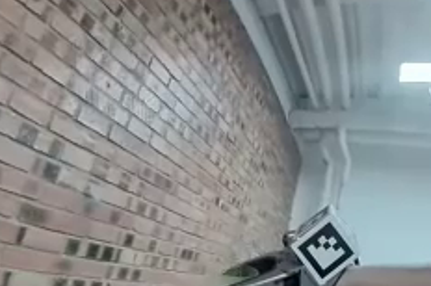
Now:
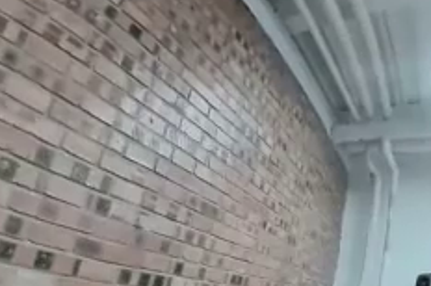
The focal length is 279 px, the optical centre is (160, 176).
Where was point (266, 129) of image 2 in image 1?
[226, 106]
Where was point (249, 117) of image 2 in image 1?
[210, 93]
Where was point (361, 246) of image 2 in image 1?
hidden
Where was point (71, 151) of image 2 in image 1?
[19, 110]
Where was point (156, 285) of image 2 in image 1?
[105, 256]
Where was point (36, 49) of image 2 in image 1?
out of view
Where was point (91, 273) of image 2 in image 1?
[37, 242]
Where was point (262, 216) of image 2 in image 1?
[216, 192]
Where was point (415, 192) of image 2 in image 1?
[366, 182]
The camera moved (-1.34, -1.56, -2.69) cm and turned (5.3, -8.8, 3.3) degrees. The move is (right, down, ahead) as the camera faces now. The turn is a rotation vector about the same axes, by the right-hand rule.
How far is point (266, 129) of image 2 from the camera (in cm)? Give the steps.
Same point in image 1: (226, 106)
Lens distortion: small
With the camera's turn undone = (226, 106) rotated by (-5.3, 8.8, -3.3) degrees = (268, 125)
Shift in y = 125 − 129 = -4 px, too small to triangulate
Depth ≈ 141.2 cm
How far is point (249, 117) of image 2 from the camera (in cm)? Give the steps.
Same point in image 1: (210, 93)
Lens distortion: small
With the camera's turn undone = (210, 93) rotated by (-5.3, 8.8, -3.3) degrees = (250, 114)
Shift in y = 114 − 117 = -3 px, too small to triangulate
Depth ≈ 129.7 cm
